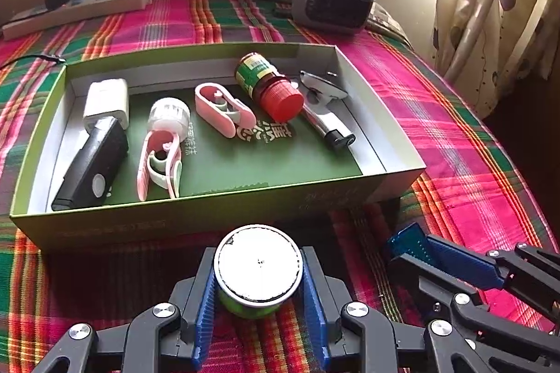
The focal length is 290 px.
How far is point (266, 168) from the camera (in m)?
0.18
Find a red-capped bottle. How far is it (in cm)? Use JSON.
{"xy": [271, 88], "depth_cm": 19.4}
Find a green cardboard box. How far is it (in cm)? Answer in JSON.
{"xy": [183, 215], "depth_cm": 13.1}
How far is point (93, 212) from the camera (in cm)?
11.2
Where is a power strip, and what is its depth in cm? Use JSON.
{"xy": [77, 9], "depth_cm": 30.7}
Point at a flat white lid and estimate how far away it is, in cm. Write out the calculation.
Pixel: (258, 266)
Endpoints: (226, 235), (284, 302)
Size in pixels = √((284 − 226)² + (302 − 235)²) = 89 px
Actual size ≈ 3.3 cm
Depth = focal length × actual size / size in pixels = 290 × 3.3 / 89 = 10.8 cm
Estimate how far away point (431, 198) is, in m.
0.19
